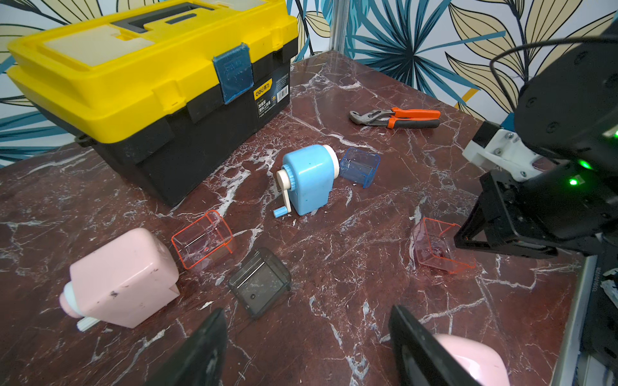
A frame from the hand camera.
left or right the grey tray at [259, 282]: left
jaw tip to the blue tray at [361, 167] distance: 32 centimeters
the grey tray at [259, 282] depth value: 27 centimeters
